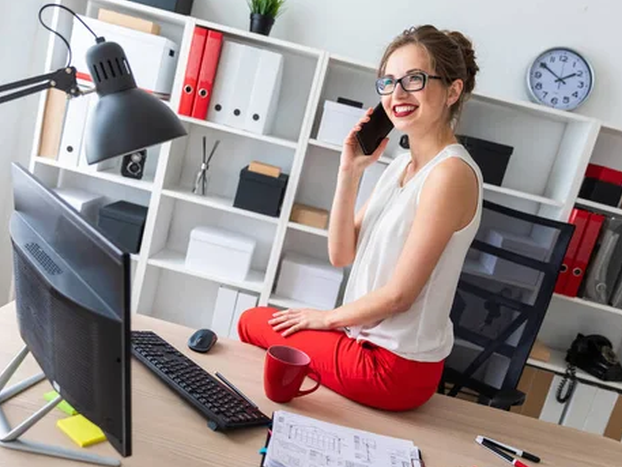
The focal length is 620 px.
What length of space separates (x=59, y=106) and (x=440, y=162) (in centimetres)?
179

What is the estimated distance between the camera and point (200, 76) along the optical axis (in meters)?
2.58

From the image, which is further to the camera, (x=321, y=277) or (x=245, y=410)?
(x=321, y=277)

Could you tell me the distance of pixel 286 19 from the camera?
283 centimetres

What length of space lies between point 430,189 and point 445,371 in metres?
0.75

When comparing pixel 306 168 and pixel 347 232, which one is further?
pixel 306 168

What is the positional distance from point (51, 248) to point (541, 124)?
8.19 ft

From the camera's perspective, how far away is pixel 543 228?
2.05m

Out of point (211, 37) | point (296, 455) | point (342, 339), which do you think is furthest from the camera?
point (211, 37)

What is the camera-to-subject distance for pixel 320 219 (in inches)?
107

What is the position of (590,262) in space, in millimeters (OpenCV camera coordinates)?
(1204, 124, 2688)

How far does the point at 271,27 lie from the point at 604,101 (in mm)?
1552

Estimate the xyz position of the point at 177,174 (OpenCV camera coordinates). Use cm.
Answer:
(-64, -28, 295)

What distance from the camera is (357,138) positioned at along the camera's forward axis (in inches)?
77.2

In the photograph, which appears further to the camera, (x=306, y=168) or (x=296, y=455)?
(x=306, y=168)

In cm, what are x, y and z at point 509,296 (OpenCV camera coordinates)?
(65, 20, 203)

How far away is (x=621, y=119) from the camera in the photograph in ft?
9.41

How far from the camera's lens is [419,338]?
5.13 feet

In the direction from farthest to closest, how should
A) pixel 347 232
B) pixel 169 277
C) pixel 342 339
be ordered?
pixel 169 277 → pixel 347 232 → pixel 342 339

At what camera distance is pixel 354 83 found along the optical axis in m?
2.87

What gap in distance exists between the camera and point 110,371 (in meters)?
0.78

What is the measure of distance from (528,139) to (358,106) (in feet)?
2.76

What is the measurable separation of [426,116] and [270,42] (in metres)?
1.13
